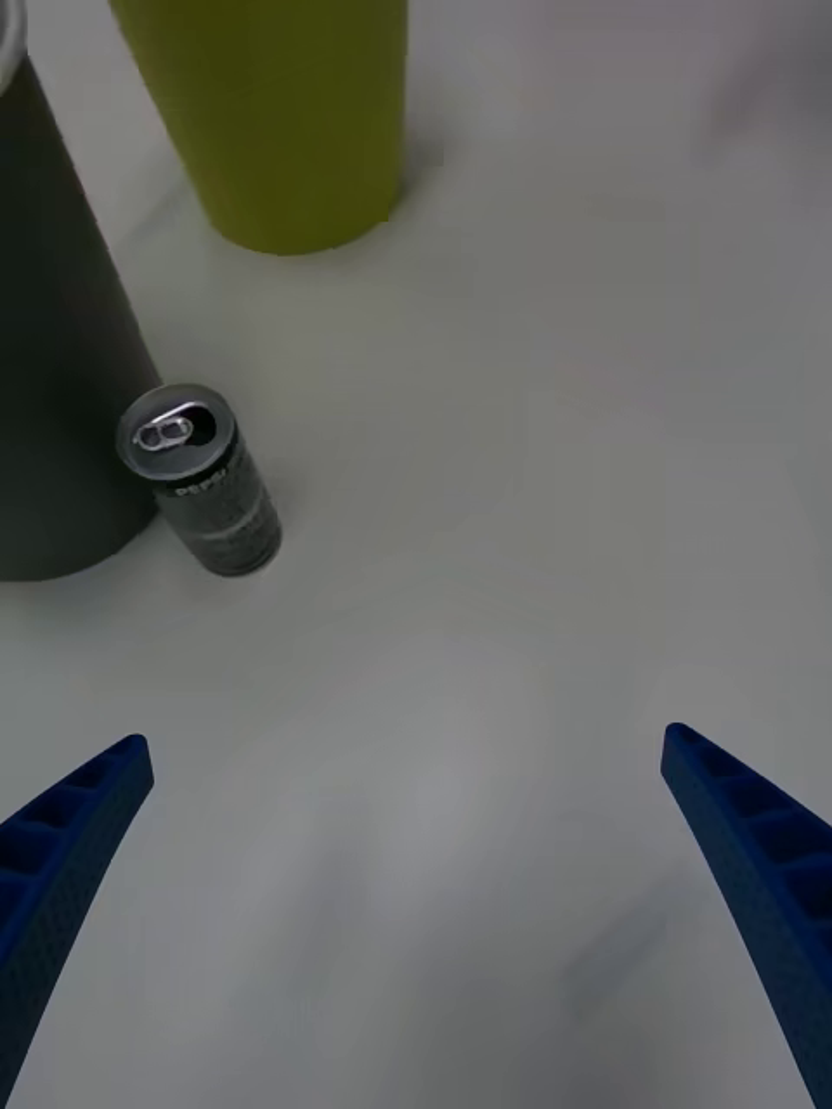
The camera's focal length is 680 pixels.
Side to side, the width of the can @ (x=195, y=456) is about 48 mm.
